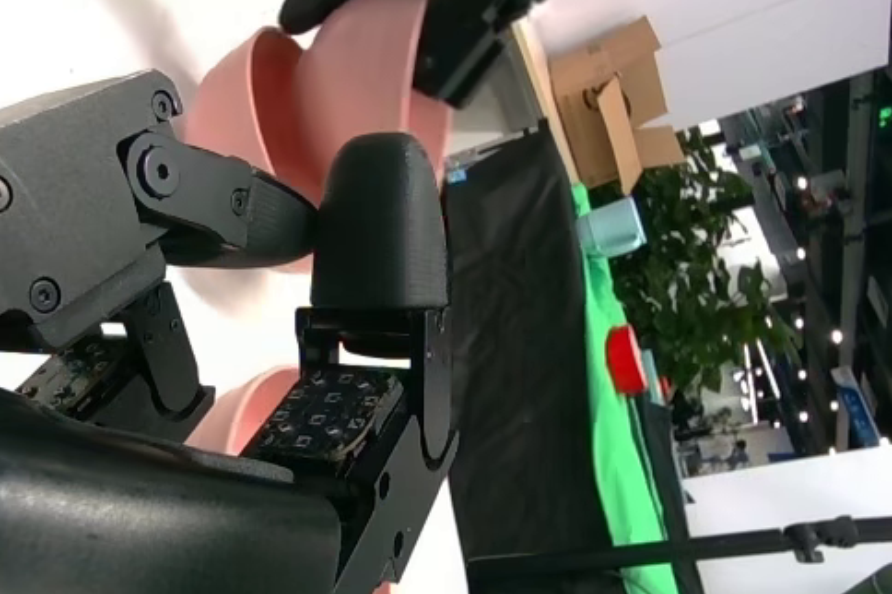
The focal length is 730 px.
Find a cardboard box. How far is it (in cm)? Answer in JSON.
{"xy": [605, 83], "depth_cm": 209.5}
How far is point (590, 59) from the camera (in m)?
2.158
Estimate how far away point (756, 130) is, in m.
4.248
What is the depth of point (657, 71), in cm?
216.8
